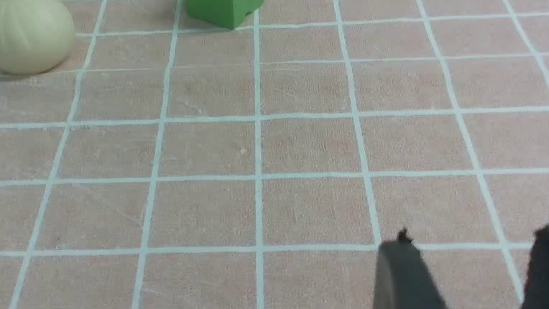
(1) Estimate how far from the lens the spot at pixel (121, 219) is. (in cm)
Solution: 28.5 cm
(2) What's the camera's distance to the spot at pixel (143, 117) (cm)?
Solution: 32.9 cm
(3) Estimate, in the real 3D scene, the distance from the spot at pixel (121, 219) to the spot at pixel (361, 277). (in cm)
Solution: 10.5 cm
(4) Please determine how far apart the spot at pixel (143, 117) and the spot at pixel (107, 280) are. (in cm)
Solution: 9.6 cm
(5) Depth estimate for the spot at pixel (107, 280), please. (in cm)
Solution: 26.4 cm
(6) What is the distance between the camera and the spot at pixel (361, 277) (cm)?
Solution: 26.4 cm
(7) From where this photo was taken, how far away is the spot at pixel (180, 212) (cm)?
Solution: 28.7 cm
(8) Can you tell how far the spot at pixel (483, 233) is from the camera (cm)?
Solution: 27.8 cm
